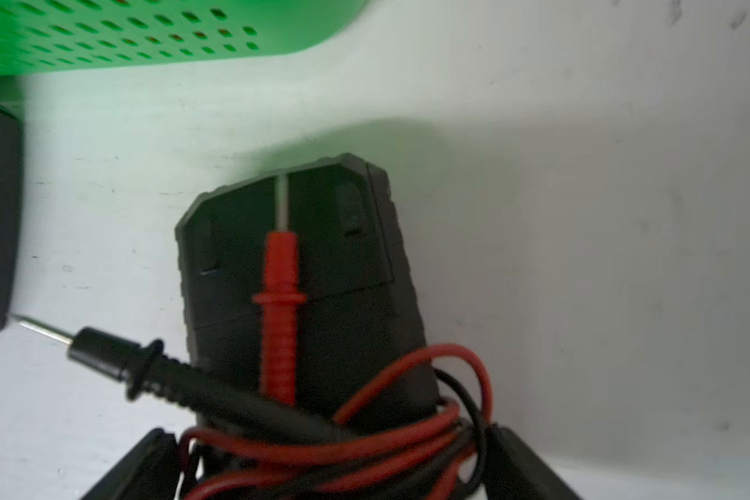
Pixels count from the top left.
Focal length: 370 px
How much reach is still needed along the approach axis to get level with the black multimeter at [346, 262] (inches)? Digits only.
0.8
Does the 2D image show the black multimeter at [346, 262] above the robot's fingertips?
yes
